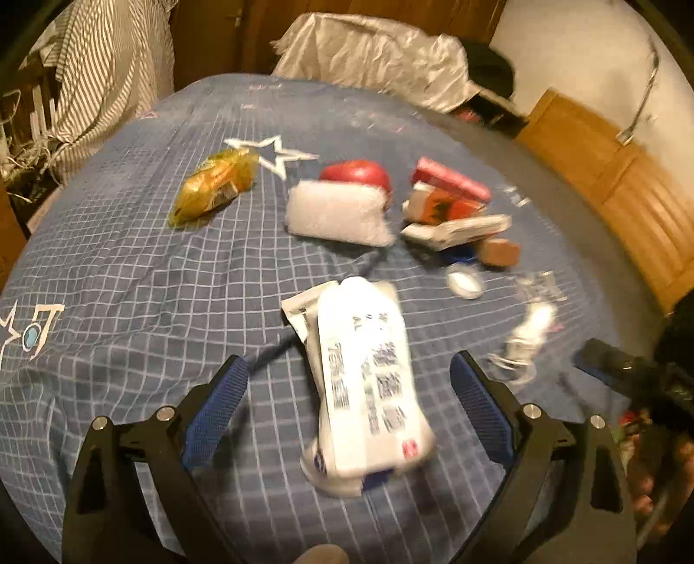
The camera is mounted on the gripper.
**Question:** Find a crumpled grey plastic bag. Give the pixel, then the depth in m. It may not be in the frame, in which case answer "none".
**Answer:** (378,61), 1.044m

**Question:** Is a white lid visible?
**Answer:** Yes

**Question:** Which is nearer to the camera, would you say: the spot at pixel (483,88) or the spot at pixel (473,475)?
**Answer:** The spot at pixel (473,475)

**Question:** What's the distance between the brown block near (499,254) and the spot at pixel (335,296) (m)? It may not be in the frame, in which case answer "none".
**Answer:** 0.223m

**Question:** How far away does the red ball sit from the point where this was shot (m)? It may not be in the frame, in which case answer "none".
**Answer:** 0.233m

